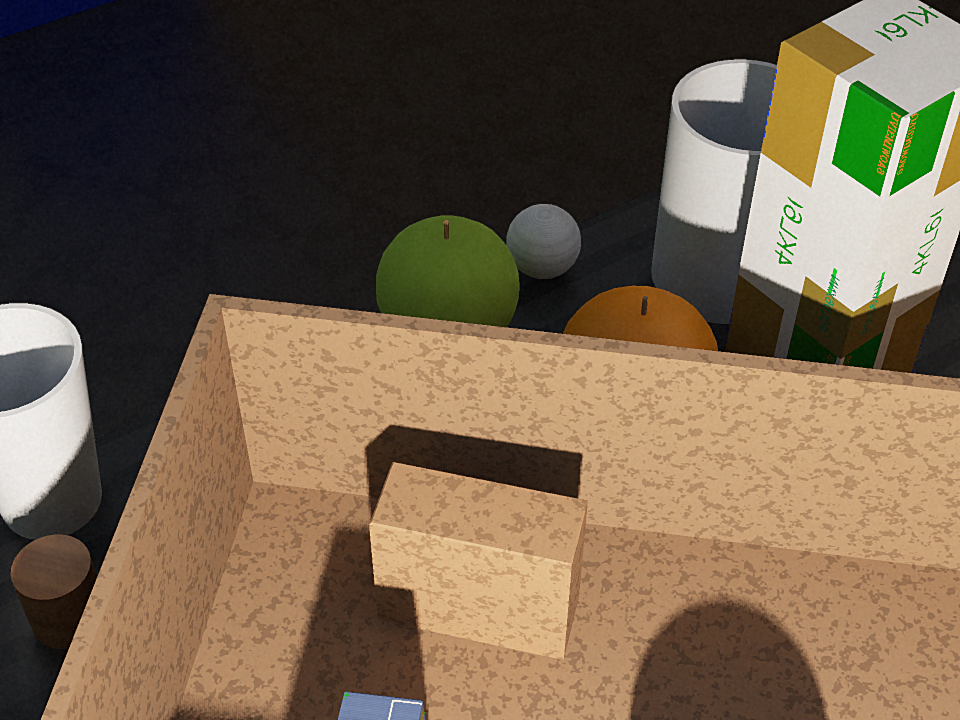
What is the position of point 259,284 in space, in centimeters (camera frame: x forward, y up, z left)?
(187.3, 9.7, 28.3)

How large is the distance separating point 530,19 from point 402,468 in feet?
5.799

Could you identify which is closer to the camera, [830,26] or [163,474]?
[163,474]

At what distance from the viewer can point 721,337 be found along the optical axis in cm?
75.7

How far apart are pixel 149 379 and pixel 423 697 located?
1.216 m

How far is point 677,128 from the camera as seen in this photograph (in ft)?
2.298

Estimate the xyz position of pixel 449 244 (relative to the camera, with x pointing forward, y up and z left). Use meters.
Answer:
(0.707, 0.056, 0.015)

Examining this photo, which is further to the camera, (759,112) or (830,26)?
(759,112)

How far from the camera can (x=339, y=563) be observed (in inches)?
25.90

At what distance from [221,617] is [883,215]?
0.328m

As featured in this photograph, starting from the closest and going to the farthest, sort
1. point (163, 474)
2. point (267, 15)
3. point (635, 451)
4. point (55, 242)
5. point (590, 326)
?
point (163, 474) < point (635, 451) < point (590, 326) < point (55, 242) < point (267, 15)

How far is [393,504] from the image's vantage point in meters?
0.591

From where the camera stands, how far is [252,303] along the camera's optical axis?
1.984 ft

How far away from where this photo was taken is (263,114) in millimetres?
2110

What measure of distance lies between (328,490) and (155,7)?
1775 millimetres

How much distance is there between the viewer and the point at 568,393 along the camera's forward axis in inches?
23.97

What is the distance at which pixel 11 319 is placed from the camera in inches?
25.08
